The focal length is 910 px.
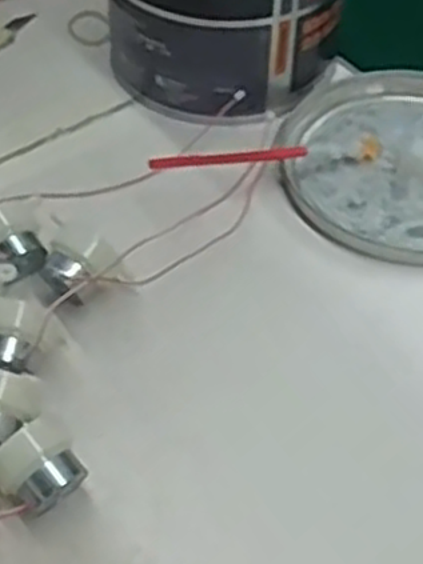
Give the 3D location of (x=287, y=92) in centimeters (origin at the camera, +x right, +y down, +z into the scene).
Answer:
(4.0, -10.1, 48.1)

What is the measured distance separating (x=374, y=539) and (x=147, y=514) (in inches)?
3.33

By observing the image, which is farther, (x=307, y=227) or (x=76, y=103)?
(x=76, y=103)

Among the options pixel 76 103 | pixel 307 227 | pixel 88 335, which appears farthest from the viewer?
pixel 76 103

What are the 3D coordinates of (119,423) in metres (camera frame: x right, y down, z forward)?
(-0.037, 0.057, 0.362)

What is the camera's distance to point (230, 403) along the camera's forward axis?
37.1 cm

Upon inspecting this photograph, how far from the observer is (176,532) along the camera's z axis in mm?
334

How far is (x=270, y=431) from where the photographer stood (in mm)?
364

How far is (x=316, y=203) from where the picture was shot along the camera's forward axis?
445 mm

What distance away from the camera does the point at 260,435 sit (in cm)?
36.3

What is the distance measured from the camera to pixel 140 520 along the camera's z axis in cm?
33.5

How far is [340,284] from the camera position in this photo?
0.411 meters

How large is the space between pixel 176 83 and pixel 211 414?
0.630 ft

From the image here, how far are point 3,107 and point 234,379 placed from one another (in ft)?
0.696

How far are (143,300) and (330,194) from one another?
0.373ft

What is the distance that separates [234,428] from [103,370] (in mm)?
60

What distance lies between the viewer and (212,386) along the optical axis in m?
0.377

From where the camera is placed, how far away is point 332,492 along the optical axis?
1.141ft

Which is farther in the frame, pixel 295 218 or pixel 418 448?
pixel 295 218

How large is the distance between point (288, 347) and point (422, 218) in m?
0.104

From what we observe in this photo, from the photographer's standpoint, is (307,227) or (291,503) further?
(307,227)

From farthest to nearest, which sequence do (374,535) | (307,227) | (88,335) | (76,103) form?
(76,103) > (307,227) > (88,335) > (374,535)

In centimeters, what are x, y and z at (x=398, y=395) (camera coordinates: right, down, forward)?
(7.8, 4.7, 37.7)
